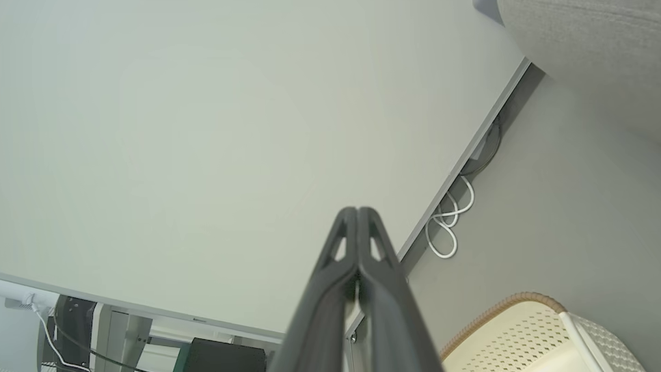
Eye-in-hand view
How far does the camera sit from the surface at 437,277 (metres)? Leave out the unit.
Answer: 0.798
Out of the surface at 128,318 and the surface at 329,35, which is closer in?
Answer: surface at 329,35
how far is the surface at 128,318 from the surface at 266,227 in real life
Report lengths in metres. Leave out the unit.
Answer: 0.648
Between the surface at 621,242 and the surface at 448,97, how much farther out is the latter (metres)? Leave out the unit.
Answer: 0.239
